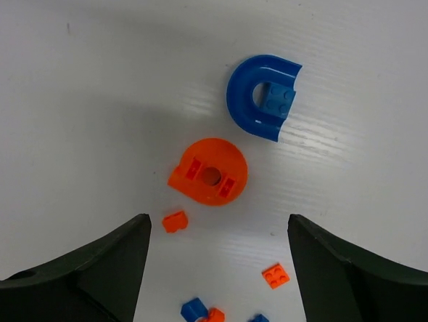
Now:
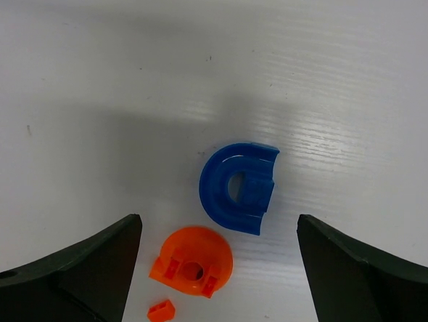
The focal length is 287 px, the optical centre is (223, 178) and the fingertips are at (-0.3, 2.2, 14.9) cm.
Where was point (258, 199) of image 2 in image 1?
[280, 106]
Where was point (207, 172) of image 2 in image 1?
[234, 79]
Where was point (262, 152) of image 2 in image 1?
[285, 65]
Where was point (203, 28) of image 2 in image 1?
out of view
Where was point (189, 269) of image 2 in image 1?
[207, 175]
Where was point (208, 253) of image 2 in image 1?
[227, 161]
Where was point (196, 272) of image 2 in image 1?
[213, 179]
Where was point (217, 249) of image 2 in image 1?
[236, 160]
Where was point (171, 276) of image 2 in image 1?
[192, 177]
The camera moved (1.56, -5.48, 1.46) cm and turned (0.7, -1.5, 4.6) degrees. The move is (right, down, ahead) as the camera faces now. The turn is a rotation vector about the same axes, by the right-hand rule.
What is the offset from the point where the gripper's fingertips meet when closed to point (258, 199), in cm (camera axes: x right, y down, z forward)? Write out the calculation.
Match in image 1: (280, 106)
Lens distortion: small
Without the rotation = (280, 106) rotated by (-0.7, 1.5, -4.6) degrees = (282, 105)
Parallax in y = 105 − 199 = -94 px
Pixels from centre = 105 − 178 = -73 px
Depth = (focal length × move down − pixels from centre × move ahead) / parallax = (287 × (-5.48) − (-73) × 1.46) / (-94) = (-1572.76 − (-106.58)) / (-94) = -1466.18 / (-94) = 15.6 cm
Right of the camera = (x − centre x) × depth / focal length = (258 − 223) × 15.6 / 287 = 1.9 cm
Down from the camera = (y − centre y) × depth / focal length = (199 − 178) × 15.6 / 287 = 1.1 cm
Offset = (right, down, depth) − fingertips = (1.9, 1.1, 15.6) − (-0.3, 2.2, 14.9) = (2.2, -1.1, 0.7) cm
Is that point where the fingertips would close? maybe
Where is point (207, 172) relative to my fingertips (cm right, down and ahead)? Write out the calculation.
Match in image 1: (234, 79)
Lens distortion: small
Without the rotation = (234, 79) rotated by (-0.7, 1.5, -4.6) degrees = (234, 82)
Parallax in y = 82 − 172 = -90 px
Pixels from centre = 82 − 178 = -96 px
Depth = (focal length × move down − pixels from centre × move ahead) / parallax = (287 × (-5.48) − (-96) × 1.46) / (-90) = (-1572.76 − (-140.16)) / (-90) = -1432.6 / (-90) = 15.9 cm
Right of the camera = (x − centre x) × depth / focal length = (207 − 223) × 15.9 / 287 = -0.9 cm
Down from the camera = (y − centre y) × depth / focal length = (172 − 178) × 15.9 / 287 = -0.3 cm
Offset = (right, down, depth) − fingertips = (-0.9, -0.3, 15.9) − (-0.3, 2.2, 14.9) = (-0.6, -2.5, 1.0) cm
Is that point where the fingertips would close? no
